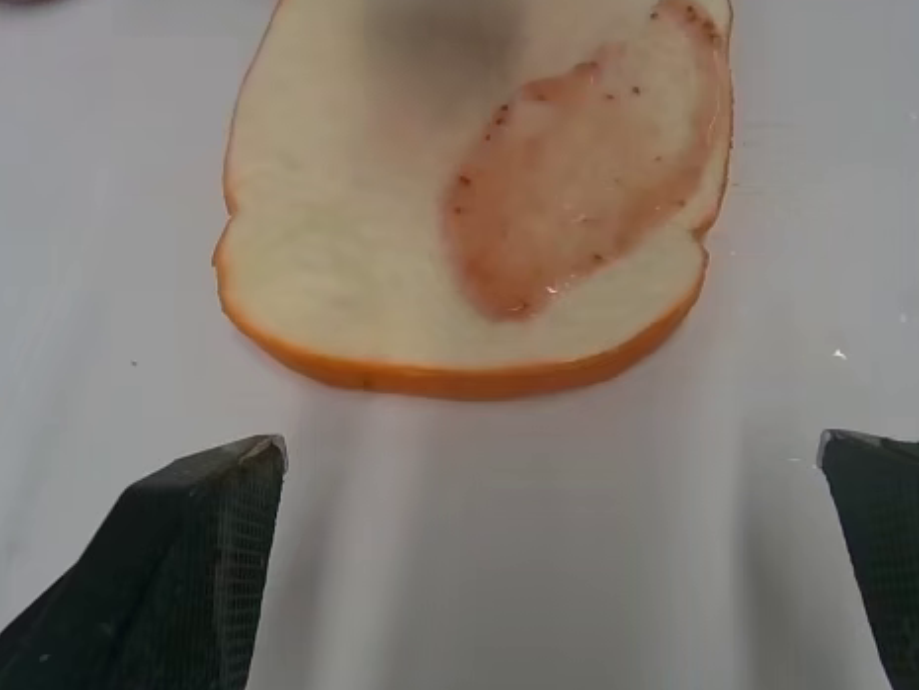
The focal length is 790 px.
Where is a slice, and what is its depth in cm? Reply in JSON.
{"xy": [475, 178], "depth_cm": 15.3}
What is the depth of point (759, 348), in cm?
14.5
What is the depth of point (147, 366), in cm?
16.3
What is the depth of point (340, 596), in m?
0.140
